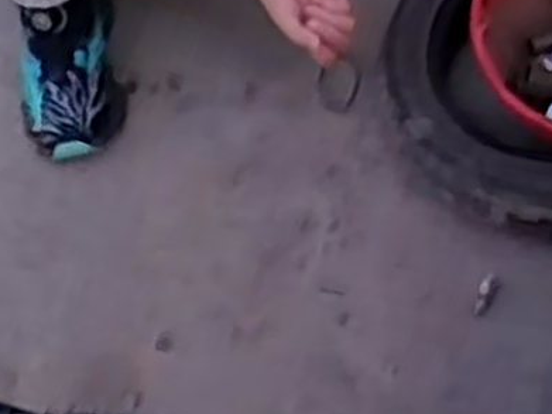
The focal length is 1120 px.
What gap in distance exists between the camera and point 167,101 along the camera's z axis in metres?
1.13

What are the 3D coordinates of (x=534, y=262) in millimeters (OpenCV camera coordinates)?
(224, 48, 951)

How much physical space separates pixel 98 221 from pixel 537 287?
414 millimetres

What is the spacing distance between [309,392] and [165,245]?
7.72 inches

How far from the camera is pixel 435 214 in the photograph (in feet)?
3.38

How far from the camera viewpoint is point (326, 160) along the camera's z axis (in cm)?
106.3

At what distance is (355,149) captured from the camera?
3.485ft

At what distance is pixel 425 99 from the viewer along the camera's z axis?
0.97 metres

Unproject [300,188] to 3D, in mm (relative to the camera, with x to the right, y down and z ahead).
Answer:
(24, -17, 1054)

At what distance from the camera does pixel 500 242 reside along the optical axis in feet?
3.15

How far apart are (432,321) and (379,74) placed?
0.25 m

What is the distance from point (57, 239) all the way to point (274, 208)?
205 mm

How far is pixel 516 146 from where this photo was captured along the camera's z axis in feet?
3.14

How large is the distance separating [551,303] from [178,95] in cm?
42.7

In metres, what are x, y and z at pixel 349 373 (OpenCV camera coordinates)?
(0.064, 0.142, 0.965)

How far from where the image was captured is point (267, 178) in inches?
41.44

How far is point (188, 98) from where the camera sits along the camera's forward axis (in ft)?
3.66

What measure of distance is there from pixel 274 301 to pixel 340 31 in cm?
24.4
